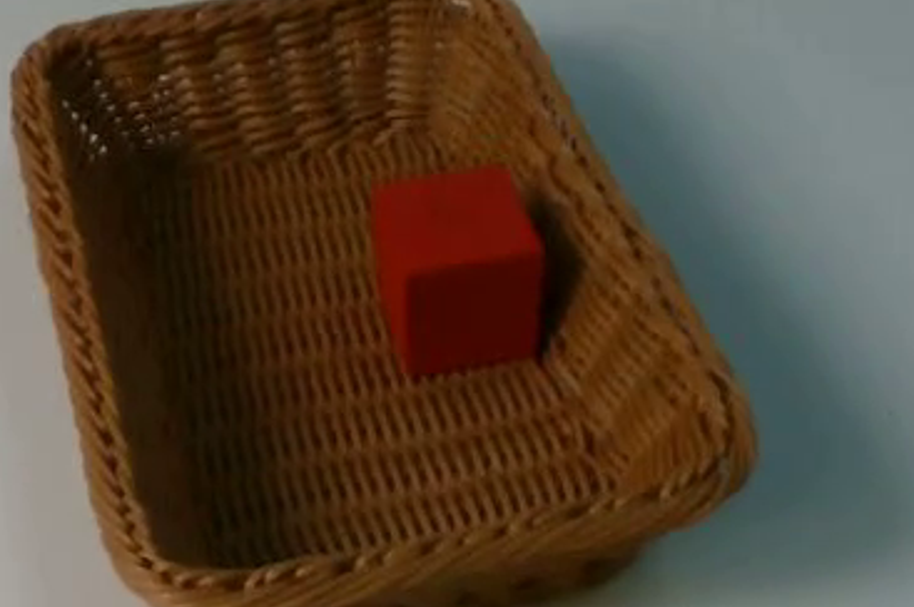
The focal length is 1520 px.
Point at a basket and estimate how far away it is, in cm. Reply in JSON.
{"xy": [417, 605], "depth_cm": 48.4}
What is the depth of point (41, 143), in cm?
54.9
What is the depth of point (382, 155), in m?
0.639
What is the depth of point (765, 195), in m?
0.629
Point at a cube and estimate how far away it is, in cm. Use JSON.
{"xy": [459, 269], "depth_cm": 52.8}
